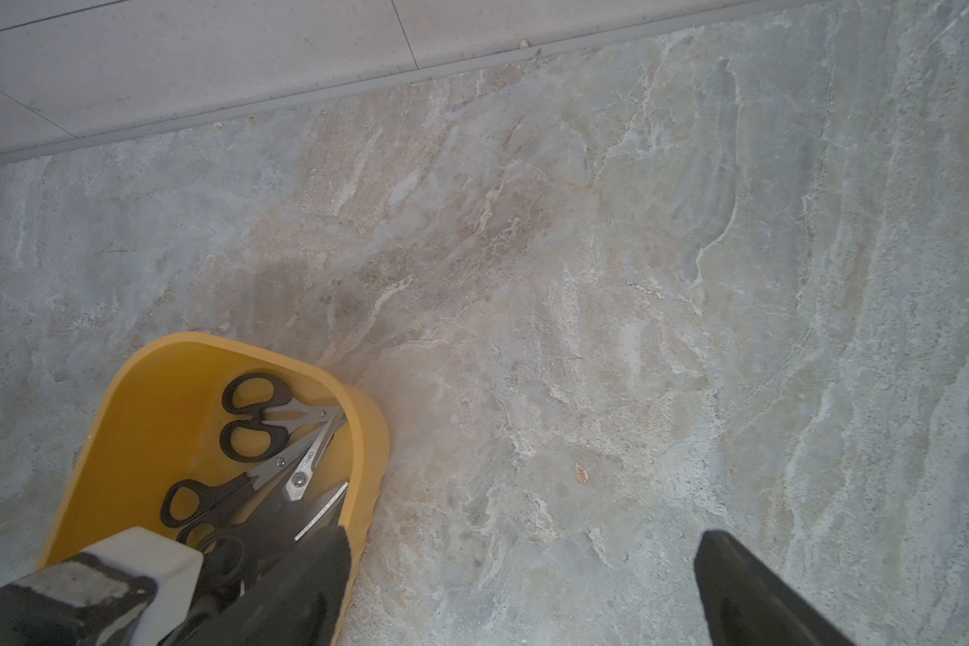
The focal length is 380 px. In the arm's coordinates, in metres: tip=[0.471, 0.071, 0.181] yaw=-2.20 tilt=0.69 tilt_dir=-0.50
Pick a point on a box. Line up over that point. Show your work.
Box: at (145, 410)
Where the gripper would land: (550, 464)
Offset right in the image ≈ -0.256 m
Offset up in the image ≈ 0.030 m
Image right, in the arm's axes = (cos(yaw), sin(yaw)) = (cos(-2.20), sin(-2.20)) = (-0.589, -0.808)
Image up, in the arm's axes = (-sin(yaw), cos(yaw)) = (0.808, -0.589)
Move = offset right × image right + offset up × image up = -0.256 × (-0.589, -0.808) + 0.030 × (0.808, -0.589) = (0.175, 0.189) m
Target = tip + move = (0.471, 0.071) + (0.175, 0.189) = (0.646, 0.260) m
Distance to move = √(0.175² + 0.189²) = 0.258 m
Lined up before the move (within 0.02 m)? 0.258 ≥ 0.02, so no
